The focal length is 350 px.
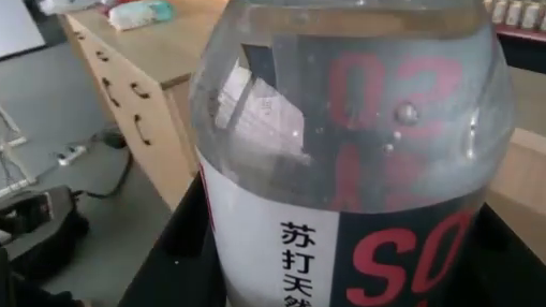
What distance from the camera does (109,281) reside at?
147.8 cm

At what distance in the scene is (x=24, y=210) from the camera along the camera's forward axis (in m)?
1.751

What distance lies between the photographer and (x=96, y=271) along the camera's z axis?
5.048ft

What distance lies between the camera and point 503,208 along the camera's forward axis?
1.949 ft

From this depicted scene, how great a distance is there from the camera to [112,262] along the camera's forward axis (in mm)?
1563

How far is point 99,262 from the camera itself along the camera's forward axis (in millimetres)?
1574

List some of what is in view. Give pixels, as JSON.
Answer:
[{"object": "bottle", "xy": [356, 134]}]

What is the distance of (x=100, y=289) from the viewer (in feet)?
4.769

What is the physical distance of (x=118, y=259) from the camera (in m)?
1.567
